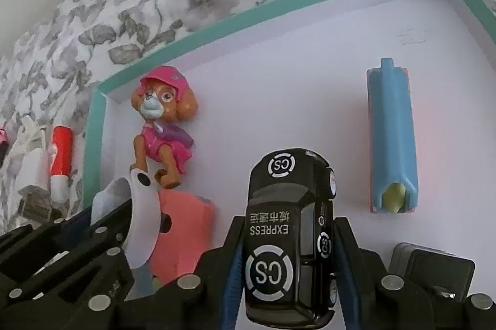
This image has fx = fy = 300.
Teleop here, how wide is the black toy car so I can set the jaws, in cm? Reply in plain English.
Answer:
It measures about 3.1 cm.
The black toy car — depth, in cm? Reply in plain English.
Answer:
Its depth is about 9.5 cm.
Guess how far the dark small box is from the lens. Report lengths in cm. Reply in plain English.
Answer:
8.9 cm.
